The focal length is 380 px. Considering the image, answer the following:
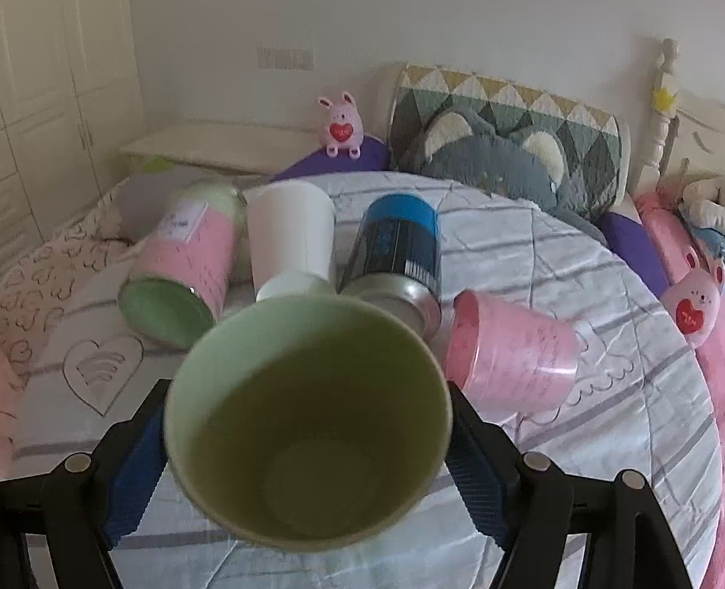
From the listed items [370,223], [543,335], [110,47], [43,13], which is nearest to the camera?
[543,335]

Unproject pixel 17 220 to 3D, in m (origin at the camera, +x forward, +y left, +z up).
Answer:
(1.144, 1.511, 0.334)

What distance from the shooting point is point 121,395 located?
0.189 meters

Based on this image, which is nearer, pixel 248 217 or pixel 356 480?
pixel 356 480

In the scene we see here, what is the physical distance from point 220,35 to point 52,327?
1.281 m

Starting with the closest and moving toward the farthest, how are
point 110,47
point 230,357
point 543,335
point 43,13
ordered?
1. point 230,357
2. point 543,335
3. point 43,13
4. point 110,47

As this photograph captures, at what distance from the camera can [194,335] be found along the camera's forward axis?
8.72 inches

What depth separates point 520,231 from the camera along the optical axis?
0.379 metres

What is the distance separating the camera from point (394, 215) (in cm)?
26.1

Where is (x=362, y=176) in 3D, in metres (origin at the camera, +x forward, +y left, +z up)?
(0.451, -0.002, 0.144)

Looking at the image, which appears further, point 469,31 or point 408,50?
point 408,50

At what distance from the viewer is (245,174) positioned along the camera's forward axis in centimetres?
109.2

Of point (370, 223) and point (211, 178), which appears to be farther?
point (211, 178)

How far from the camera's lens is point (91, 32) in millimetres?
1104

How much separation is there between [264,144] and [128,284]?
1.202 metres

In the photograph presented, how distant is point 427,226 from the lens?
10.31 inches

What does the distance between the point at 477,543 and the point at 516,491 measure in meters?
0.111

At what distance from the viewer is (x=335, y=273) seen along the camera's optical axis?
0.245 metres

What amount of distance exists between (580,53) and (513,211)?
87.0 centimetres

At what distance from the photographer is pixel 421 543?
14.8 centimetres

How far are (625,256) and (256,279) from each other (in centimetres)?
74.1

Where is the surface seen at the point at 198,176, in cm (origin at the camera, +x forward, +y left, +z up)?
(104.6, 49.3, 36.2)

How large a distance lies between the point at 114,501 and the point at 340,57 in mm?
1373
